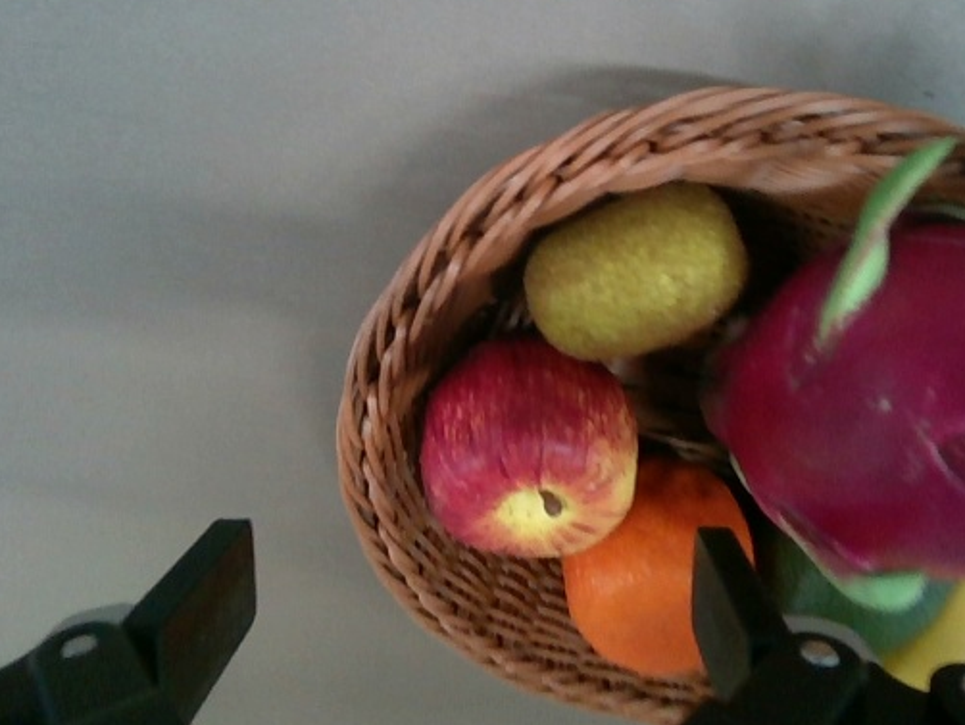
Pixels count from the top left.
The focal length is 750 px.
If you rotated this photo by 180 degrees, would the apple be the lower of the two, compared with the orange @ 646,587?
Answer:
Yes
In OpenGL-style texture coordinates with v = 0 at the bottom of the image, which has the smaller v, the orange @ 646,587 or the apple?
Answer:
The orange
